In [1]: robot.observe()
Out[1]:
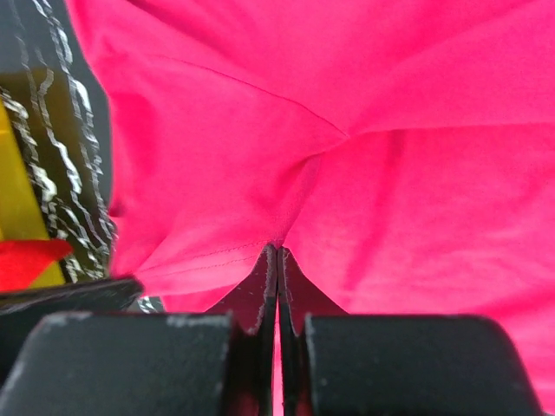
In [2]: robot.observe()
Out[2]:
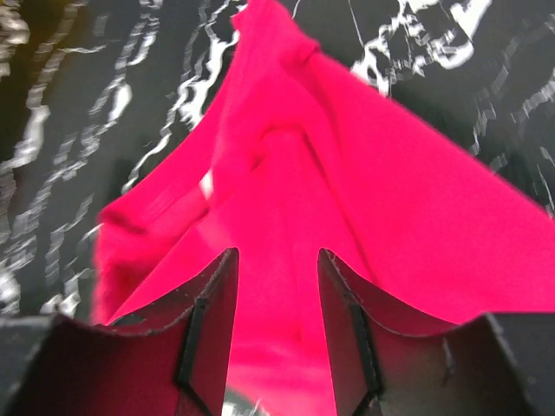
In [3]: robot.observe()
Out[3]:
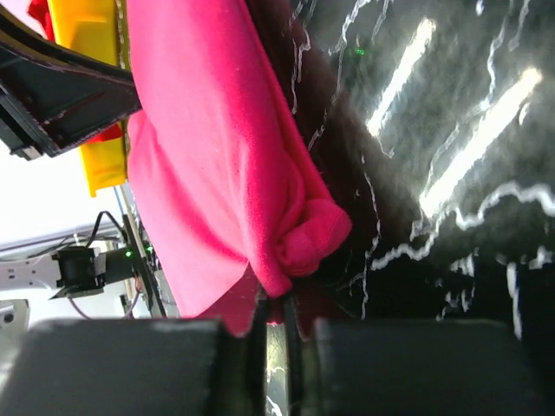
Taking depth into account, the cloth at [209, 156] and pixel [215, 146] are 1 centimetre apart.
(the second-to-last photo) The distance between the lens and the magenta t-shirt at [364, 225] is 21 centimetres.
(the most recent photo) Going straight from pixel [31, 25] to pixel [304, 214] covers 53 centimetres.
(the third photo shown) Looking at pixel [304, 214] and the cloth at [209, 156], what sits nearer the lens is pixel [304, 214].
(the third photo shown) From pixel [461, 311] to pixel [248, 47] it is 11 centimetres.
